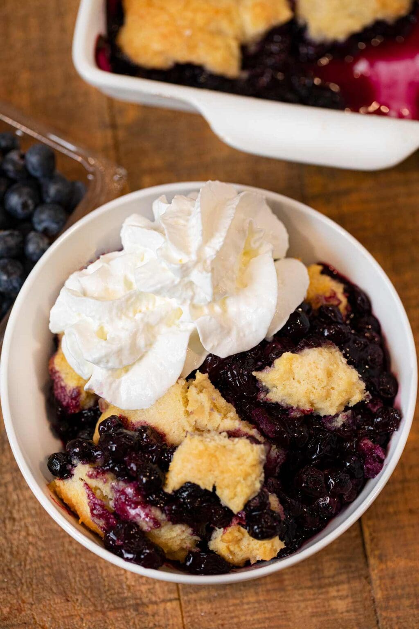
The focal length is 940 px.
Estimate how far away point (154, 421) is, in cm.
34.4
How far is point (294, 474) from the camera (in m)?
0.348
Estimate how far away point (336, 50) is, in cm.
45.7
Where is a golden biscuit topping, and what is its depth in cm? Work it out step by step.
Location: (313, 381)
Edges: (253, 374), (363, 385)
Apparent size = sqrt((363 - 253)^2 + (385 - 374)^2) = 111 px
True size: about 4.1 cm
Distance = focal length * true size / apparent size = 940 * 4.1 / 111 = 34.7 cm
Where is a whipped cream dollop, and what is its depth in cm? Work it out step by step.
Location: (178, 294)
Edges: (68, 362), (283, 226)
Apparent size = sqrt((283 - 68)^2 + (362 - 226)^2) = 254 px
True size: about 9.4 cm
Distance = focal length * true size / apparent size = 940 * 9.4 / 254 = 34.8 cm
